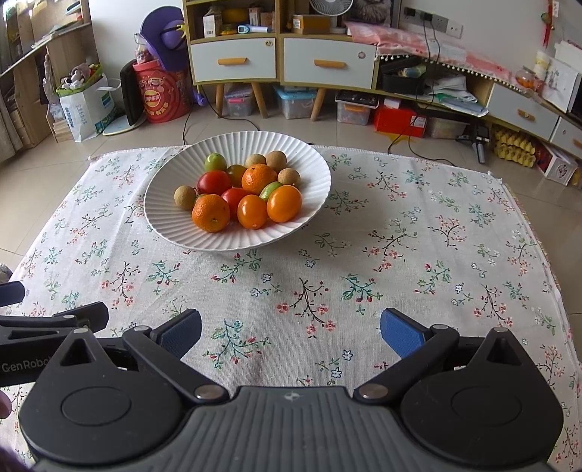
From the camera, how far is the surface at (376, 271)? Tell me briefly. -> The surface at (376, 271) sits about 263 millimetres away.
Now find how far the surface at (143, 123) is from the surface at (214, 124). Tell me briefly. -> Around 437 millimetres.
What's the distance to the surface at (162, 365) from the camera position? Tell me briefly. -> About 63 millimetres from the camera.
